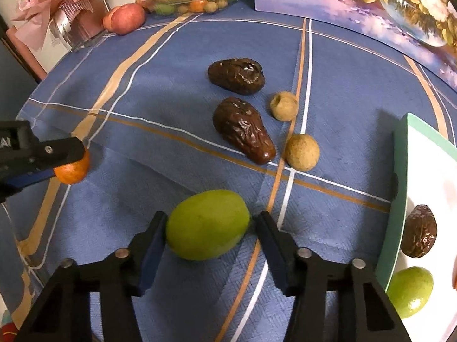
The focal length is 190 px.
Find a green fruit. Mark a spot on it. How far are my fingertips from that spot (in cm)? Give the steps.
Where the fingertips would meet: at (212, 219), depth: about 12.9 cm
Green fruit: at (207, 228), depth: about 9.5 cm
Ahead = object depth - fingertip depth = 9.5 - 12.9 = -3.4 cm
Right of the fingertips: about -0.3 cm
Down from the fingertips: about -0.5 cm
Total distance = sqrt(ahead^2 + right^2 + down^2) = sqrt((-3.4)^2 + (-0.3)^2 + (-0.5)^2) = 3.4 cm
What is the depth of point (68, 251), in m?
0.134
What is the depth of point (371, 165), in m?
0.117
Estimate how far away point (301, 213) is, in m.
0.117
